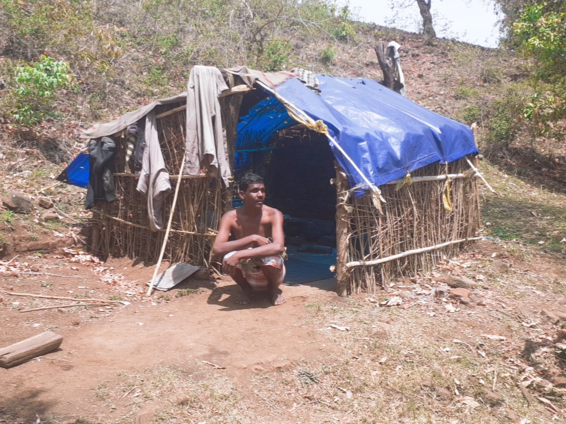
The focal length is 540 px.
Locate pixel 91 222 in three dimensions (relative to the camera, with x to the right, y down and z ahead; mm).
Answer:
(-2614, 141, 7336)

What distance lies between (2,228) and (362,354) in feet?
16.2

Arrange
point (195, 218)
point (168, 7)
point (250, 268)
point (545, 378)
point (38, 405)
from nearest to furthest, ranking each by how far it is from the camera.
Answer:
1. point (38, 405)
2. point (545, 378)
3. point (250, 268)
4. point (195, 218)
5. point (168, 7)

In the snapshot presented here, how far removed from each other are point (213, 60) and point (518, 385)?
11.4 metres

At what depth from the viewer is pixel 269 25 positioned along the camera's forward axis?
1510 cm

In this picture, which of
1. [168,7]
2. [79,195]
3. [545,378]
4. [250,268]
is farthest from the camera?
[168,7]

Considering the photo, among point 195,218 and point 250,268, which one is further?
point 195,218

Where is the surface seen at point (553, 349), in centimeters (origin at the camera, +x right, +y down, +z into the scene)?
(214, 109, 436)

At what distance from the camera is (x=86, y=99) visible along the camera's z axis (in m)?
11.3

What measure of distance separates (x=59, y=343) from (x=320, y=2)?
15499 millimetres

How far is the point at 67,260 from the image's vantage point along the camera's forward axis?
22.6ft

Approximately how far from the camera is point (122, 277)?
6355 millimetres

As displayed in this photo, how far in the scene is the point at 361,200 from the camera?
211 inches

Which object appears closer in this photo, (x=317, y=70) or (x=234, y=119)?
(x=234, y=119)

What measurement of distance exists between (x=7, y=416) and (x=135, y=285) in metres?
2.94

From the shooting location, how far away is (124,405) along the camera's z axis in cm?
328

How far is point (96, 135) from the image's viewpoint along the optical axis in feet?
21.8

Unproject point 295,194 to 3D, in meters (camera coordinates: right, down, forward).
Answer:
(0.21, -0.32, 9.80)

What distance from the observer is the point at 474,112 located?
14.1m

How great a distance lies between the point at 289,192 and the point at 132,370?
638 centimetres

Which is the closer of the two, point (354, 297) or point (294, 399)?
point (294, 399)

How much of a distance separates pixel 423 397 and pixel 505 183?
9.20m

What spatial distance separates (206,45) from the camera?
1383cm
